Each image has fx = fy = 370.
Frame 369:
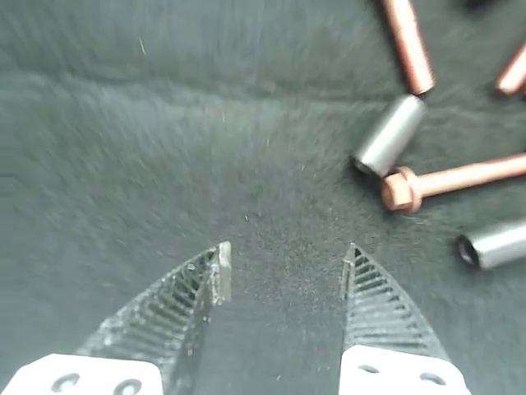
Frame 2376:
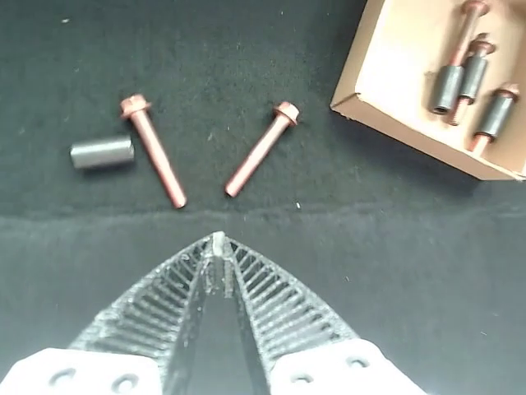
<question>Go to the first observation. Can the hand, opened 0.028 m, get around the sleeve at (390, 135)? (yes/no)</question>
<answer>yes</answer>
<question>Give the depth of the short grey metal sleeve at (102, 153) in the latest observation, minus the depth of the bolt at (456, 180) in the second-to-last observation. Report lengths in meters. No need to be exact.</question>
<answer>0.06 m</answer>
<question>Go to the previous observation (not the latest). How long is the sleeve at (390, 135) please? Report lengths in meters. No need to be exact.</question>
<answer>0.03 m</answer>
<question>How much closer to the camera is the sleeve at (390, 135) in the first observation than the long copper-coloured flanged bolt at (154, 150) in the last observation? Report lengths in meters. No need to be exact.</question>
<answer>0.07 m</answer>
